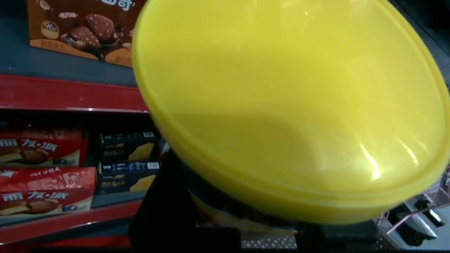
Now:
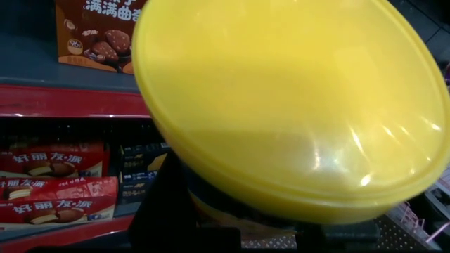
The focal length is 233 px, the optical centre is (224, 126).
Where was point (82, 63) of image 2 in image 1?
[58, 48]
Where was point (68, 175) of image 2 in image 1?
[41, 163]
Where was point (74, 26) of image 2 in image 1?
[48, 6]
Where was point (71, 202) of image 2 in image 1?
[44, 194]
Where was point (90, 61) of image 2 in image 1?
[68, 47]
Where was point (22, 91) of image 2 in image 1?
out of view
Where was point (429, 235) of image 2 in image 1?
[392, 225]
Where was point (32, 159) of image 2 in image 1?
[0, 145]
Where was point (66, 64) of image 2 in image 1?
[39, 48]
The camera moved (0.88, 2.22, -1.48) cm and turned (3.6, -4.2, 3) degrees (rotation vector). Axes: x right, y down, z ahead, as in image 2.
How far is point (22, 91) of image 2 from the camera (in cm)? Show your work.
In image 1: out of view, so can't triangulate
Depth by eye ~ 28.7 cm
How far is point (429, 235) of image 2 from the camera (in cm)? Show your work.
In image 1: (392, 225)
Lens distortion: small
Corrected for the turn = (392, 225) rotated by (-3.6, 4.2, -3) degrees = (431, 239)
Parallax in y = 239 - 235 = 4 px, too small to triangulate
Depth by eye ~ 146.5 cm
